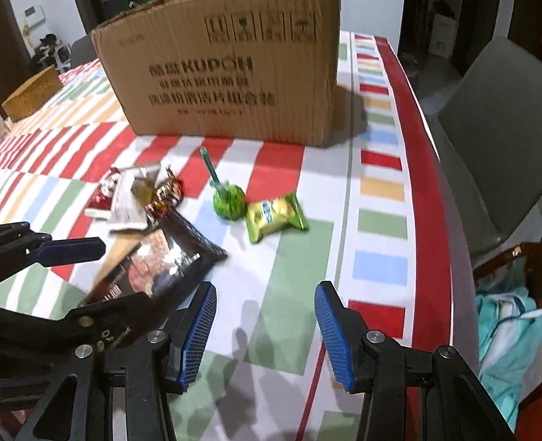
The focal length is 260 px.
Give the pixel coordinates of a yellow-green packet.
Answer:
(273, 216)

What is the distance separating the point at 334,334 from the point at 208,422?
0.337 ft

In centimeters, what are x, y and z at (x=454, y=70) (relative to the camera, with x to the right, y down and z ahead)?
(214.3, -172.4, 203.0)

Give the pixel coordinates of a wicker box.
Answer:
(35, 91)

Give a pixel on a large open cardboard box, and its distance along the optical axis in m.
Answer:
(228, 69), 0.179 m

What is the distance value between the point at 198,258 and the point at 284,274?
0.192 ft

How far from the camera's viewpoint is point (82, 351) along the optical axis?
6.1cm

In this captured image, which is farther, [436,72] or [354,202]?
[436,72]

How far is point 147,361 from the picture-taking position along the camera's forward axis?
63mm

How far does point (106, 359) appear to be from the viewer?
65 millimetres

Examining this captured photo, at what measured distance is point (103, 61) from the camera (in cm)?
18.1

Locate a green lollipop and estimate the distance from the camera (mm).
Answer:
(228, 202), 182 mm

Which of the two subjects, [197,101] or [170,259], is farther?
[197,101]

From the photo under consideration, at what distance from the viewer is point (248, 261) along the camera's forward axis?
176mm

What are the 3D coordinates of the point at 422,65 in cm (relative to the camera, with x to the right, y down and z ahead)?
(162.7, -164.6, 202.3)

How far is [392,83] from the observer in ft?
1.02

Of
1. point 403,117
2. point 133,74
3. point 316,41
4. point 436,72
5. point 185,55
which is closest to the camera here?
point 316,41

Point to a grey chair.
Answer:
(512, 131)

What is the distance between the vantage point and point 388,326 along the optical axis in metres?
0.14

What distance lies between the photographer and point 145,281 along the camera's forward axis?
15.4 cm

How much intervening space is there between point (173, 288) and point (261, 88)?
0.543 ft

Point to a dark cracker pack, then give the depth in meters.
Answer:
[174, 251], 0.167 meters

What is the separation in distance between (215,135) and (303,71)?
0.12 meters
